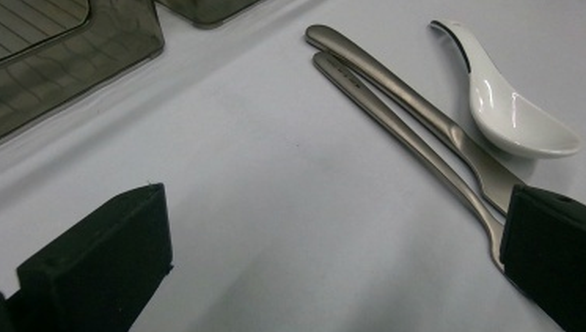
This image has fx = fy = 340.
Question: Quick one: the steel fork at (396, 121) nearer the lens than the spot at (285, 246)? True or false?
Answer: False

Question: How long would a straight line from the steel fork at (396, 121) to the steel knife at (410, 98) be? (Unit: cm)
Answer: Roughly 2.1 cm

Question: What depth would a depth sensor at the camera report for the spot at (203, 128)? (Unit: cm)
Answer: Roughly 16.2 cm

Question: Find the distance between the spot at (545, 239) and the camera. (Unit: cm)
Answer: Roughly 7.2 cm

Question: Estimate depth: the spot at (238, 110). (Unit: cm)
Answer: Roughly 17.0 cm

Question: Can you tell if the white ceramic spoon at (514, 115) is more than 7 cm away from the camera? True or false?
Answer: True

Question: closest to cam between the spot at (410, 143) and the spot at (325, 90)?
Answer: The spot at (410, 143)

